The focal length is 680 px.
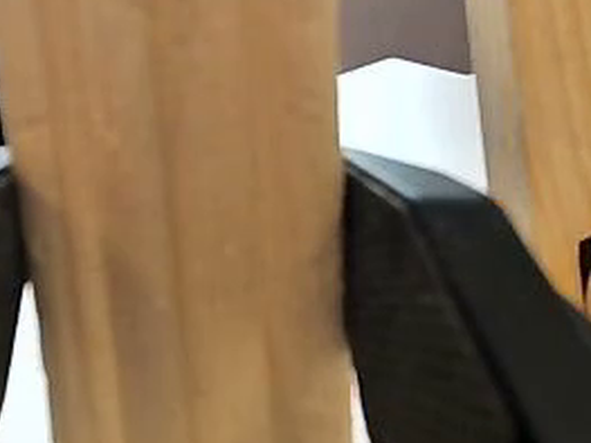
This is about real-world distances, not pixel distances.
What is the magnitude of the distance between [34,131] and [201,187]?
0.021m

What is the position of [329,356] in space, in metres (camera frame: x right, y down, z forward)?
(0.004, 0.017, 0.095)

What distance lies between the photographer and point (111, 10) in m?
0.074

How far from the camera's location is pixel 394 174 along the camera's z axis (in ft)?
0.277

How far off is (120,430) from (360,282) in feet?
0.126

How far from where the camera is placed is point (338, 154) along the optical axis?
86 millimetres

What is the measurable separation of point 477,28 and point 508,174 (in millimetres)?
41

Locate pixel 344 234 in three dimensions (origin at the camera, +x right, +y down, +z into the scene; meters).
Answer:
(0.006, 0.002, 0.090)

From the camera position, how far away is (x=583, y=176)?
0.194 metres

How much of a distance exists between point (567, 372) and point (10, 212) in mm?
60

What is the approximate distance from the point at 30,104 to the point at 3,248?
1.8 cm

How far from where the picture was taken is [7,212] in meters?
0.080

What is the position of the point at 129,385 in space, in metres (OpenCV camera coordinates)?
(-0.022, 0.022, 0.091)

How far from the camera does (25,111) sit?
0.254ft

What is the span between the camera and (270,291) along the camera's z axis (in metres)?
0.089

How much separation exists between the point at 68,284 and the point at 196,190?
21 mm

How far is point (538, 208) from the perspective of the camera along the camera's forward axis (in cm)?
19.2

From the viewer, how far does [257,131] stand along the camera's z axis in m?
0.081
